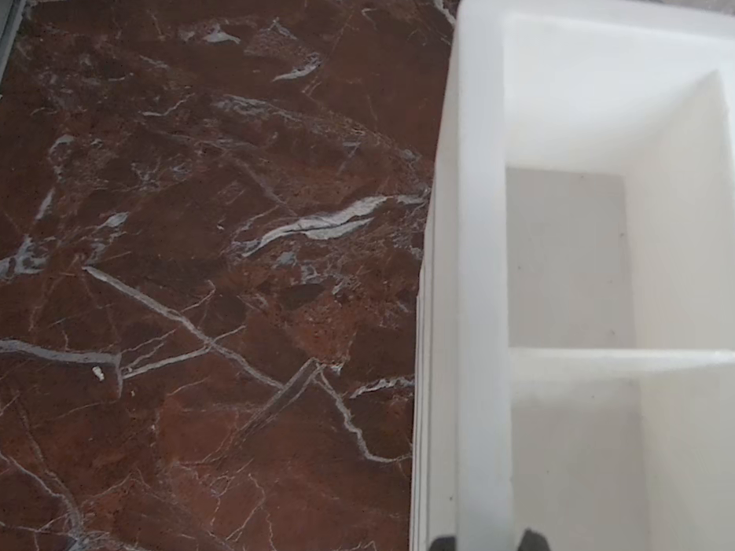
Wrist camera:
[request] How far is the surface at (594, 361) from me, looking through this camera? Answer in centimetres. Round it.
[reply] Somewhere near 11 cm.
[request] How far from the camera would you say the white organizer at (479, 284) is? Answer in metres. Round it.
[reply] I'd estimate 0.09 m.
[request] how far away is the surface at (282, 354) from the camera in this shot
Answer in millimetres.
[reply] I'd estimate 358 mm.
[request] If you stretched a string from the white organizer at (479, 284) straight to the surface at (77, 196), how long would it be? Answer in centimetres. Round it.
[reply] Looks like 36 cm.
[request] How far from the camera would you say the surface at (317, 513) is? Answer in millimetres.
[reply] About 335 mm from the camera.
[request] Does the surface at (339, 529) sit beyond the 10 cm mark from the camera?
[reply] Yes.
